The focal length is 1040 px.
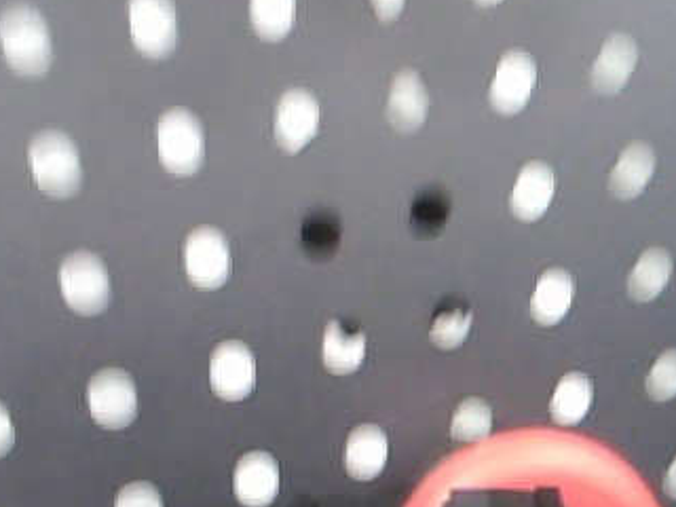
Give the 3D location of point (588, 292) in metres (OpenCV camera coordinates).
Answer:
(0.038, 0.006, 0.154)

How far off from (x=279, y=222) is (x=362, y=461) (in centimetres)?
3.7

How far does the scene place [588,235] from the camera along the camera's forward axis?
0.505 feet

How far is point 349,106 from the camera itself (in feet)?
0.488

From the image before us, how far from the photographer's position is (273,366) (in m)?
0.149

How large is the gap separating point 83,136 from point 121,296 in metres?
0.022

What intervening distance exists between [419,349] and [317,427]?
19 millimetres

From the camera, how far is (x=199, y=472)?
149mm

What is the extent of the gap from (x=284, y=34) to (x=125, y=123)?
25mm

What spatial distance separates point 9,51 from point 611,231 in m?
0.088

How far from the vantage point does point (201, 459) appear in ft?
0.488

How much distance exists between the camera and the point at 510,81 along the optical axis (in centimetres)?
15.1

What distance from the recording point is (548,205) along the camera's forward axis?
0.153 m

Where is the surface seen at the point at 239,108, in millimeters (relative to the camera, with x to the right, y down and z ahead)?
(-13, -20, 147)

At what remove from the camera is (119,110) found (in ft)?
0.476

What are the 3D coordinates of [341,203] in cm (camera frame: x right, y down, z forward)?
(0.1, -0.7, 14.9)

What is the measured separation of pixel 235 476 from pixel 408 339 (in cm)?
3.2

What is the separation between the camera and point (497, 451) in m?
0.130
